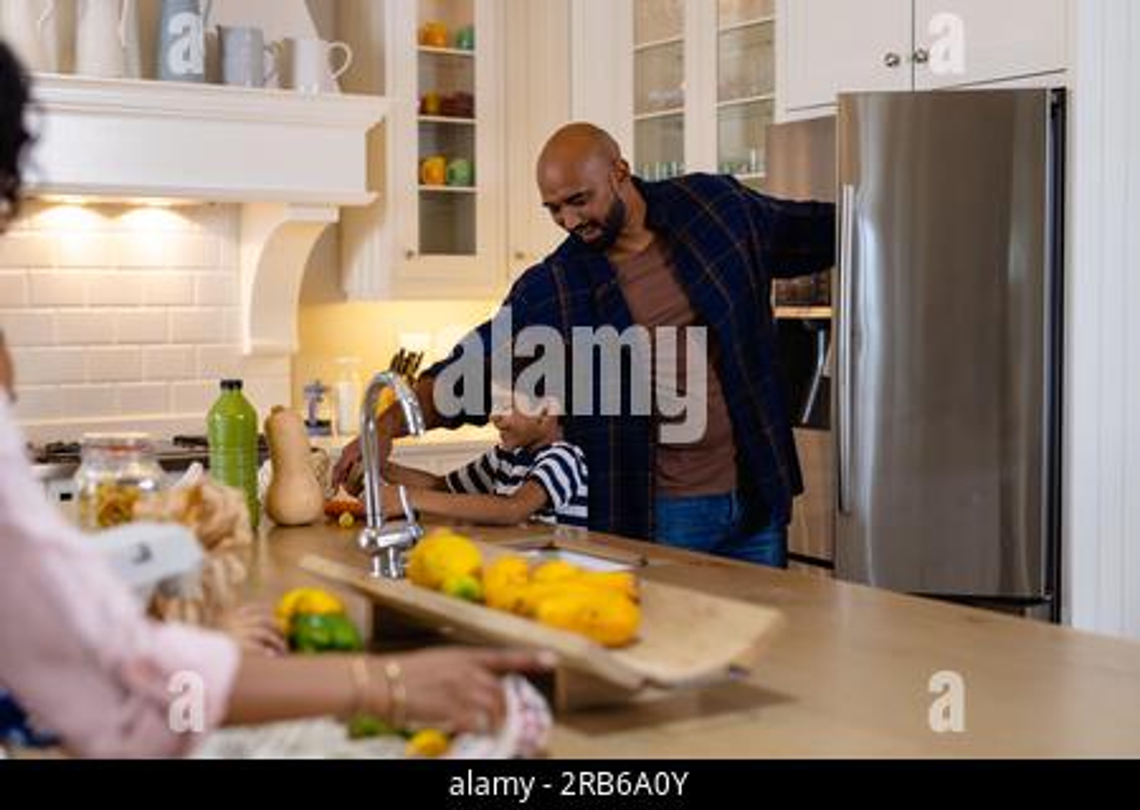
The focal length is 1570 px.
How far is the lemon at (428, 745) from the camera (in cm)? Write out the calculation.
Opposite edges: (406, 743), (450, 743)
Actual size ≈ 4.0 cm
Size in the image = 450 − 406 = 44 px
Depth = focal length × actual size ÷ size in the image = 1570 × 4.0 ÷ 44 = 142.7 cm
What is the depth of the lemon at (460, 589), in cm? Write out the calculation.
Opposite edges: (442, 583), (483, 594)
Actual size ≈ 4.6 cm
Size in the image = √((483 − 442)² + (594 − 583)²) = 42 px
Depth = focal length × actual size ÷ size in the image = 1570 × 4.6 ÷ 42 = 172.0 cm
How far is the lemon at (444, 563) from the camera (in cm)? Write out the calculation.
Opposite edges: (407, 559), (483, 559)
Actual size ≈ 8.6 cm
Size in the image = 483 − 407 = 76 px
Depth = focal length × actual size ÷ size in the image = 1570 × 8.6 ÷ 76 = 177.7 cm
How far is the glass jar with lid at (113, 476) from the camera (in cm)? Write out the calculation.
Opposite edges: (119, 433), (119, 525)
Actual size ≈ 11.3 cm
Size in the image = 525 − 433 = 92 px
Depth = focal length × actual size ÷ size in the image = 1570 × 11.3 ÷ 92 = 192.8 cm
